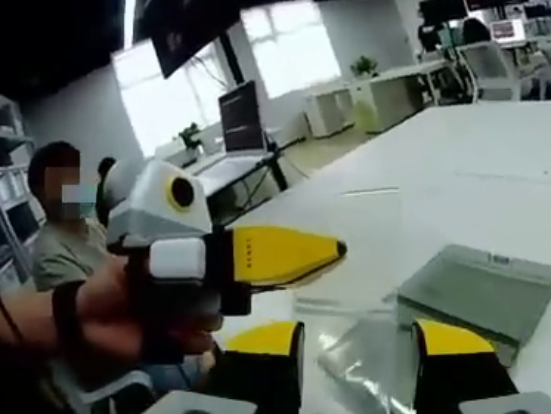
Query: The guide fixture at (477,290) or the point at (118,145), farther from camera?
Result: The point at (118,145) is the more distant one.
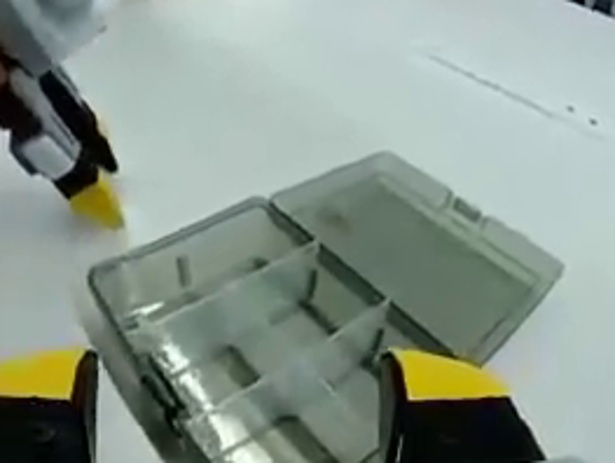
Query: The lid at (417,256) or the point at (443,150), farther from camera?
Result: The point at (443,150) is the more distant one.
